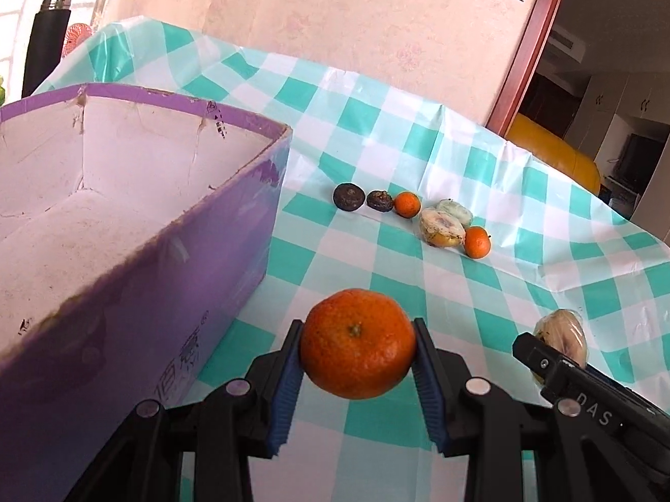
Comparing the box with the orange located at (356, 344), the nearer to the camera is the orange.
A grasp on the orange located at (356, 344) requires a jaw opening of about four centimetres.
